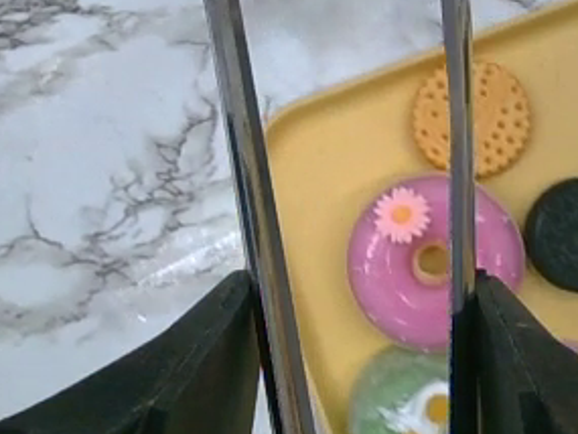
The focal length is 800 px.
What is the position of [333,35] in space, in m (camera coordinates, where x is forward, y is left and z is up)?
(0.332, -0.019, 0.076)

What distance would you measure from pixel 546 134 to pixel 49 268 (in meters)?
0.22

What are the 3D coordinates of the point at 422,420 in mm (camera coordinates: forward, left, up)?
(288, -49, -74)

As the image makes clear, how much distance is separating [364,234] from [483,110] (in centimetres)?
6.9

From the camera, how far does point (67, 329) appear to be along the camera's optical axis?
359 millimetres

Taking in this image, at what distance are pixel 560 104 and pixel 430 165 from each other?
0.06 m

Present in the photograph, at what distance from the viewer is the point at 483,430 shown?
0.13 m

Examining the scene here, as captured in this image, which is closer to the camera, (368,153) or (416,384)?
(416,384)

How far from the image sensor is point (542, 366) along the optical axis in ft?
0.31

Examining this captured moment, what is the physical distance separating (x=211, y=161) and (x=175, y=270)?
0.161ft

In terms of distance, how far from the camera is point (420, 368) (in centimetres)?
29.7

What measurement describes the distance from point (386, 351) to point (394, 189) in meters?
0.07

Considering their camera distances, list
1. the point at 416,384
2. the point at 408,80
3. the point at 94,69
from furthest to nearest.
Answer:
1. the point at 94,69
2. the point at 408,80
3. the point at 416,384

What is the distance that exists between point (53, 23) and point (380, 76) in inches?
5.83

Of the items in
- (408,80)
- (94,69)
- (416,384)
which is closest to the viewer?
(416,384)

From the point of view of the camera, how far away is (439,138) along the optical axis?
309 mm

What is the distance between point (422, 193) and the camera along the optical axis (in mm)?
289

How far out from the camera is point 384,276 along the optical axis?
0.960 feet

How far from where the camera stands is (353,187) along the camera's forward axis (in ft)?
1.07

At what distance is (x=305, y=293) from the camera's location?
332mm

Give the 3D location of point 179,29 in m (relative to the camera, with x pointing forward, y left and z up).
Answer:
(0.347, 0.046, 0.080)

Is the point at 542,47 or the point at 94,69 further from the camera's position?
the point at 94,69
